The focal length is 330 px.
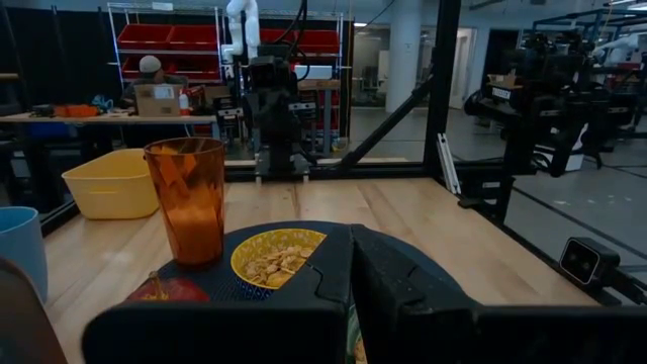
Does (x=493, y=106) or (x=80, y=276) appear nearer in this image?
(x=80, y=276)

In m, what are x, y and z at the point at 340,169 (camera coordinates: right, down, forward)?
(0.035, -0.038, 0.790)

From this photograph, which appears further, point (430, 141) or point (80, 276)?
point (430, 141)

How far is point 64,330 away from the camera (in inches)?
12.72

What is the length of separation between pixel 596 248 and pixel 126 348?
491 millimetres

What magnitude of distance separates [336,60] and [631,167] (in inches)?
155.83

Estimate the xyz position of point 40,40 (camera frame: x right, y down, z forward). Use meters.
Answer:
(-3.271, -1.655, 3.726)

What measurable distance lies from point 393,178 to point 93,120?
2773mm

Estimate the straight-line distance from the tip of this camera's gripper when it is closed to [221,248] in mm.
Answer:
371

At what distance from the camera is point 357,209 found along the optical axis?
24.22 inches

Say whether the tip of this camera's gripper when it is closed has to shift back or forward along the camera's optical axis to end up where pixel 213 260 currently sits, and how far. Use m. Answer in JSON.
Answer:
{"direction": "forward", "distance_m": 0.321}

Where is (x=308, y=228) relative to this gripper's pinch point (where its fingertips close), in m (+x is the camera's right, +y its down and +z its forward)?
(-0.038, 0.051, 0.424)

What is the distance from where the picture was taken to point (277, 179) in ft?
2.541

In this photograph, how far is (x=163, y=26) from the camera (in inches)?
163.07

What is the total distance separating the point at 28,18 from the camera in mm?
3670

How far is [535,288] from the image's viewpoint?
1.318ft

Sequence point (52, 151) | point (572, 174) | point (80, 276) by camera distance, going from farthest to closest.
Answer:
point (572, 174) → point (52, 151) → point (80, 276)

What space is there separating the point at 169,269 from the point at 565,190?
3869 mm

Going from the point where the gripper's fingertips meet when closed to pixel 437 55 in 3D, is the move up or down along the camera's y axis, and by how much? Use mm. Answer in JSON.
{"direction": "up", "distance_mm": 306}

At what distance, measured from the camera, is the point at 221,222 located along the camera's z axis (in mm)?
428

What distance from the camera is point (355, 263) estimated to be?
0.288 ft

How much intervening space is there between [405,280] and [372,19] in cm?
576.0

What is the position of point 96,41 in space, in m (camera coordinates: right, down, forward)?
(-2.791, -1.742, 3.943)

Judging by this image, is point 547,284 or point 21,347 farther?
point 547,284

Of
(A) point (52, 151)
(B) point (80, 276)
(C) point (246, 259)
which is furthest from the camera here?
(A) point (52, 151)

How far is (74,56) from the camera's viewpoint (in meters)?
3.864

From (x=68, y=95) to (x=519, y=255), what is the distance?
4920 mm
